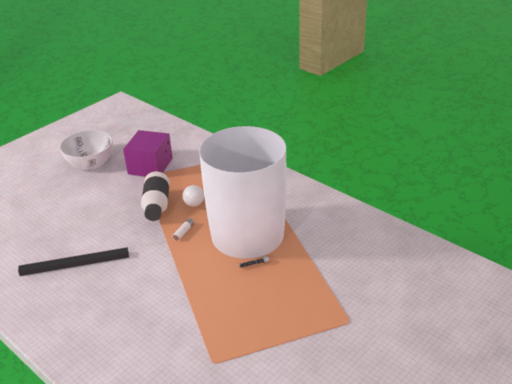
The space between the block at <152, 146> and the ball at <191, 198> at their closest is 10 centimetres.
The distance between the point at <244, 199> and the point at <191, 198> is 20 centimetres.
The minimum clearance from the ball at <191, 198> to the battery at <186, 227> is 4 centimetres.
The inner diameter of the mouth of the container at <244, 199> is 14 centimetres.
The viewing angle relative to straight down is 54°.
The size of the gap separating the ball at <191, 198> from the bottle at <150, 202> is 3 centimetres.
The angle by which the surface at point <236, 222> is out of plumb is 2°.
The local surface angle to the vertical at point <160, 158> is 1°.
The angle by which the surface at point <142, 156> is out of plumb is 0°.
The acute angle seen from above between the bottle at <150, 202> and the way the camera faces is 1°.
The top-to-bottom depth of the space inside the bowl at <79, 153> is 4 centimetres.
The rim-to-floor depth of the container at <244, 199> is 17 centimetres.
